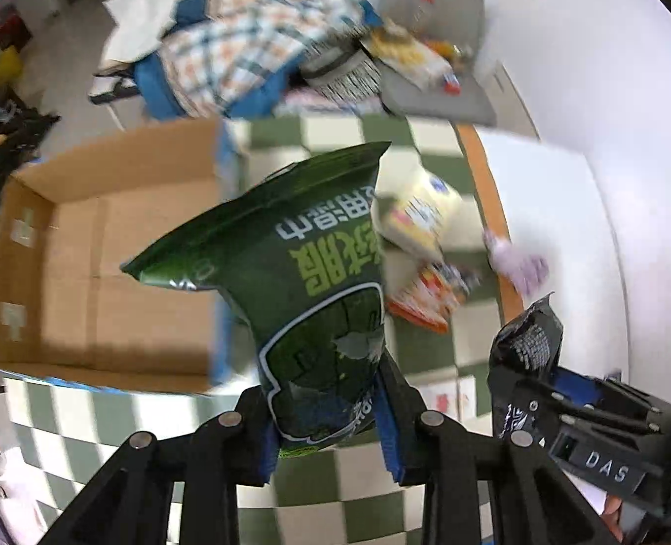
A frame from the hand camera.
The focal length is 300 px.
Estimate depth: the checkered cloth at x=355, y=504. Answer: 311 mm.
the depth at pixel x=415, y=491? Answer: 324 mm.
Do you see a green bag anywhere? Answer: Yes.
